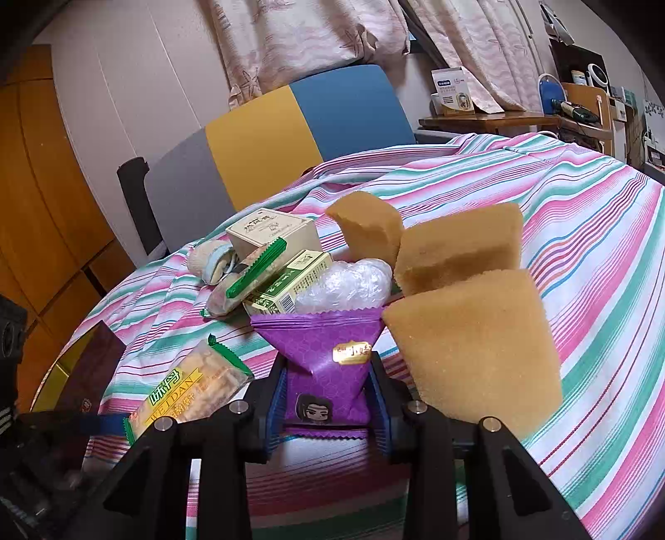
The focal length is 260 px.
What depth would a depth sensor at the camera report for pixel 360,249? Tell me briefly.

The distance between the lens and pixel 360,249 is 19.2 cm.

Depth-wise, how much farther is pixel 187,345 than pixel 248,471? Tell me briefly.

Relative to pixel 248,471, pixel 187,345 is further back by 10.6 cm.

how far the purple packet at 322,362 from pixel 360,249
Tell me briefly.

distance from the purple packet at 322,362 to pixel 360,249 is roughly 12.3 cm

